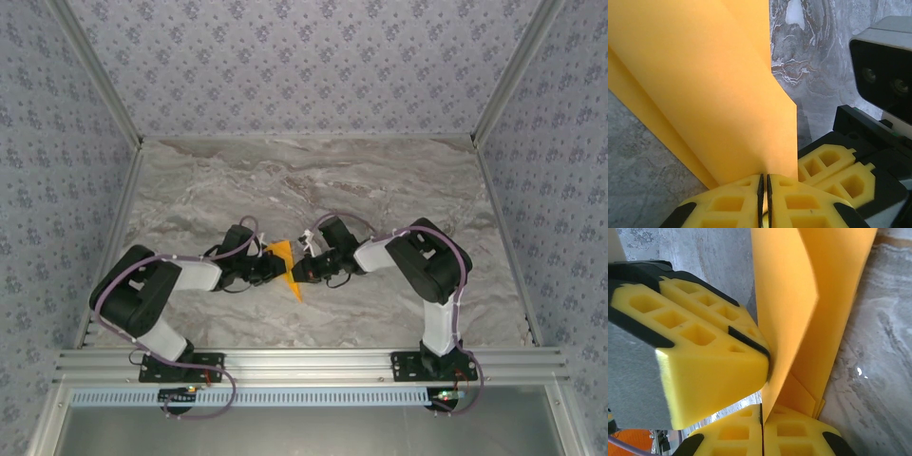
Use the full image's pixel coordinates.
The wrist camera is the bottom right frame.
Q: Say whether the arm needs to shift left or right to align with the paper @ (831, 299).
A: Right.
